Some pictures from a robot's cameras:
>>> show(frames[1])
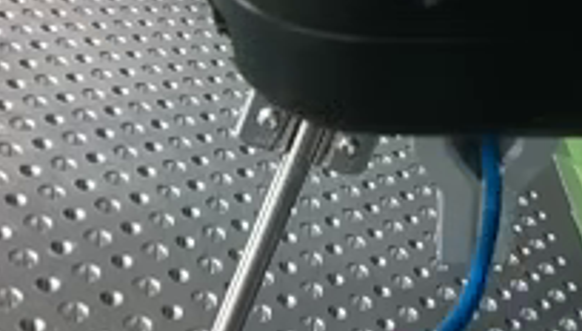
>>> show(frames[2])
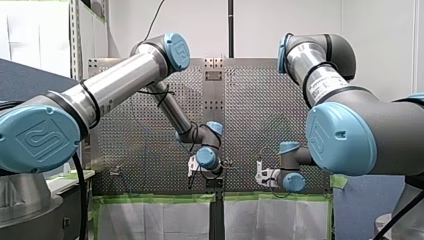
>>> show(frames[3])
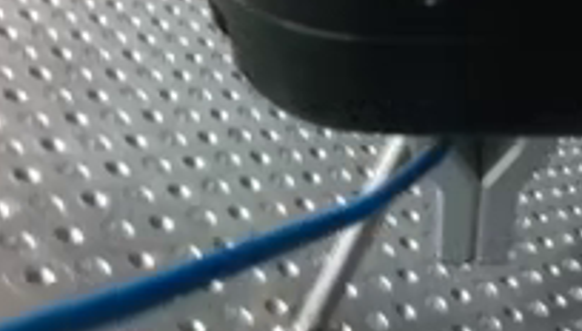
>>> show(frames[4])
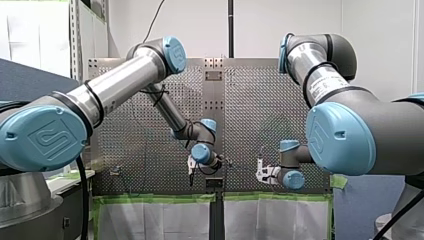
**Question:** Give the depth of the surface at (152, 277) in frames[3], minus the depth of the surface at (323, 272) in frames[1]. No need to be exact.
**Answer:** -4 in

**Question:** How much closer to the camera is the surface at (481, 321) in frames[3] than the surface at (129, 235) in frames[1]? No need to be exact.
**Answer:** 2 in

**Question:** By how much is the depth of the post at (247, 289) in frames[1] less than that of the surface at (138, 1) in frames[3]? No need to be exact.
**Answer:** 7 in

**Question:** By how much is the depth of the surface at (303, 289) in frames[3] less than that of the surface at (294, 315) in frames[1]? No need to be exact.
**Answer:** 2 in

